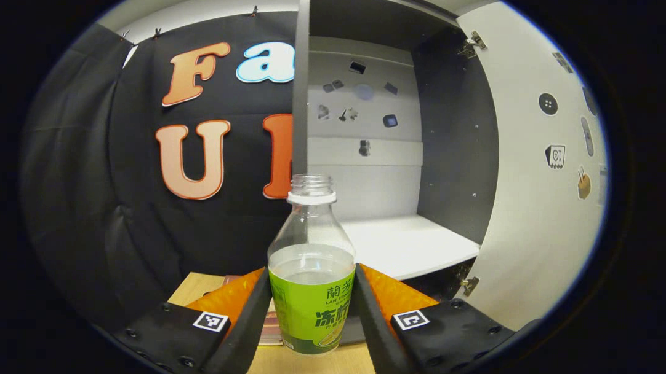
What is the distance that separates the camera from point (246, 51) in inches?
21.18

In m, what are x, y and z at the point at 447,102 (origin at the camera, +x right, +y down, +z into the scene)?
(0.303, -0.236, 0.398)

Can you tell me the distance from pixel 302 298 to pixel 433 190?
1.643 ft

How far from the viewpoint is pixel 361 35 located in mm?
426

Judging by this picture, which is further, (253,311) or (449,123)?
(449,123)

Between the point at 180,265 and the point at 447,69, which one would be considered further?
the point at 180,265

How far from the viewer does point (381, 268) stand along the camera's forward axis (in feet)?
0.90

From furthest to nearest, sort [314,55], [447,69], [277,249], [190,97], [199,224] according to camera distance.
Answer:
[199,224] → [190,97] → [314,55] → [447,69] → [277,249]

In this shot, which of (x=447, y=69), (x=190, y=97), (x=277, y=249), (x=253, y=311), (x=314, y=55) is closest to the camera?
(x=253, y=311)

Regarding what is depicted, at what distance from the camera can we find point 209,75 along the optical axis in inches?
20.79

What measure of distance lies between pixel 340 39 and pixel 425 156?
48.8 centimetres

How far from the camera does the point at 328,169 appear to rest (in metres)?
0.50

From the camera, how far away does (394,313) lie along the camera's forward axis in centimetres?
7.8

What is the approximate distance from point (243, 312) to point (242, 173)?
0.61 m

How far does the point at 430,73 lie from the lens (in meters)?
0.43

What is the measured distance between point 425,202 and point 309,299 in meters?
0.52

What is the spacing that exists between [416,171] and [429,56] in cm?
40.9

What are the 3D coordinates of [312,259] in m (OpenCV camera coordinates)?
(-0.011, 0.049, 0.111)

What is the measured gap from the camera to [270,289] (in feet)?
0.40

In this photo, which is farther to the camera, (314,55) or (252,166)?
(252,166)

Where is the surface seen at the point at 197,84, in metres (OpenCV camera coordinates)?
(-0.509, -0.448, 0.522)

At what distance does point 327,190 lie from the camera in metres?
0.12

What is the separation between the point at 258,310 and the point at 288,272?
3.5cm
